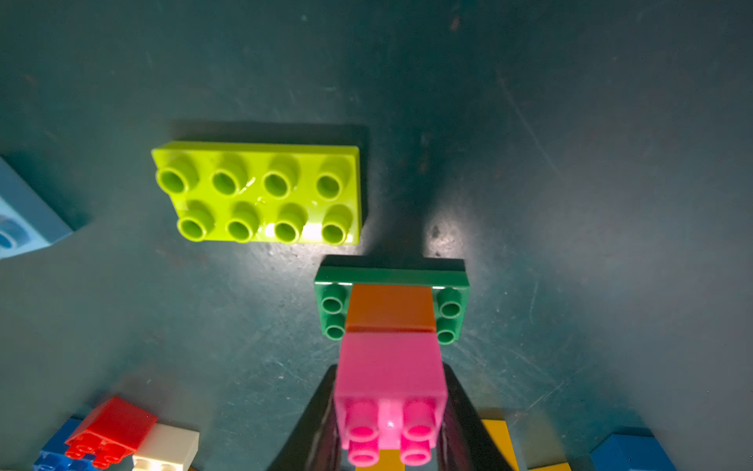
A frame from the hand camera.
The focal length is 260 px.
farther item, the dark-green brick at pixel (391, 275) vs the lime brick at pixel (256, 191):
The dark-green brick.
length (the orange brick at pixel (389, 306)):
3 centimeters.
the lime brick at pixel (256, 191) len:
6 centimeters.
camera depth of the pink brick at pixel (389, 375):
8 centimeters.
the lime brick at pixel (256, 191) width:
3 centimeters.
